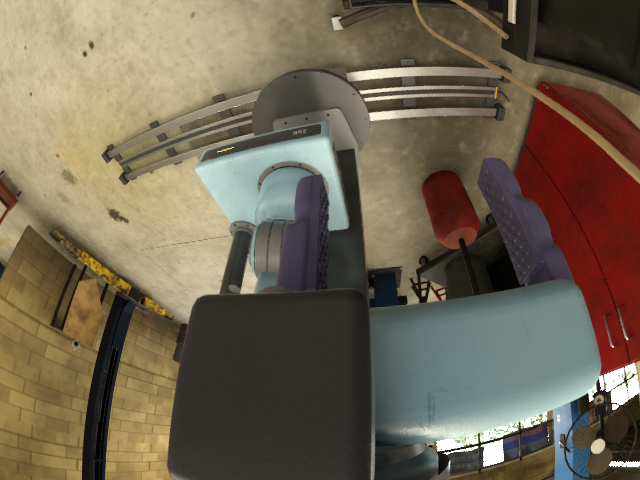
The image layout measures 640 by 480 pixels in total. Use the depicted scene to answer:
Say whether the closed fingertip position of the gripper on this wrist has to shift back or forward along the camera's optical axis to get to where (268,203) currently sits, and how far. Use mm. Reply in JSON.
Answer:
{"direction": "forward", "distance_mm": 380}

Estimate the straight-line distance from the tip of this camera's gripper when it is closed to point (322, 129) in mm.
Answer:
438

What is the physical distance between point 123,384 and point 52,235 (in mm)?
2735

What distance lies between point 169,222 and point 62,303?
102.69 inches

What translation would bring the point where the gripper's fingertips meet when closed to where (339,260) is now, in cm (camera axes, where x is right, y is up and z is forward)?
(4.6, -7.6, 54.3)

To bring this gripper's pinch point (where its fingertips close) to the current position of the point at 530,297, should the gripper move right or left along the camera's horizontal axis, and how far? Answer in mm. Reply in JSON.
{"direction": "right", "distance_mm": 47}

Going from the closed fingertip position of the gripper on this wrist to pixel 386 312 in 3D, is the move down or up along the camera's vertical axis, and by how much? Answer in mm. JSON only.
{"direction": "down", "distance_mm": 41}

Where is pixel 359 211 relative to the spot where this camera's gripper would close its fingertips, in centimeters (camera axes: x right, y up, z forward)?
(11.0, 5.8, 62.5)

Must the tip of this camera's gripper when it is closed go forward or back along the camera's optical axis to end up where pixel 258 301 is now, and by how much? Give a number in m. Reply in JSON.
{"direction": "back", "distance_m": 0.077}

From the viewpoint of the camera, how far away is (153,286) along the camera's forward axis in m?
2.762

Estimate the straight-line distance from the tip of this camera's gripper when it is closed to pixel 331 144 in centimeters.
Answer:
43.4

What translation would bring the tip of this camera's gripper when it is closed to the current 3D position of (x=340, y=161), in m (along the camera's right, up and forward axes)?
(0.070, 0.256, 0.785)

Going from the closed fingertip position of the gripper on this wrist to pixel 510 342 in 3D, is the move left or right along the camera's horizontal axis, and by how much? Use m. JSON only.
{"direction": "right", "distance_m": 0.038}

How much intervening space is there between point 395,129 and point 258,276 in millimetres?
1015

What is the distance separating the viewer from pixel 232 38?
2.574 feet

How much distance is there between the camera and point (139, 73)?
84.3cm

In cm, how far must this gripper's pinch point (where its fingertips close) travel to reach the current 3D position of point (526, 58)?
28.2

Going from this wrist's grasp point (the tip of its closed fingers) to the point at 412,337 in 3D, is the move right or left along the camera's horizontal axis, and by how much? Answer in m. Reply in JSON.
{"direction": "right", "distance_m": 0.016}

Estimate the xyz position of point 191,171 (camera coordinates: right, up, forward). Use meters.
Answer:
(-0.748, 0.399, 1.359)

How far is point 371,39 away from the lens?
0.791 meters
